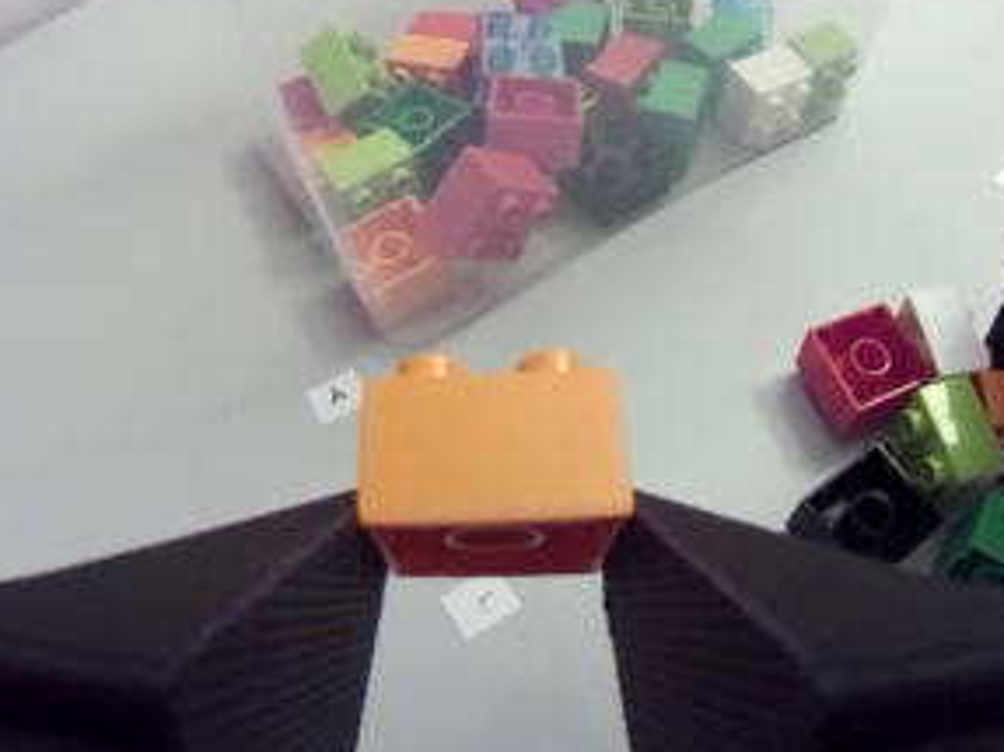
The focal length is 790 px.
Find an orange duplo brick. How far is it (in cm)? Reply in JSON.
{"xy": [495, 456], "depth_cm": 9.1}
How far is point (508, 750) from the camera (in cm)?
18.5
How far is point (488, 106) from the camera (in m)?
0.199
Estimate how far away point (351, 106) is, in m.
0.176
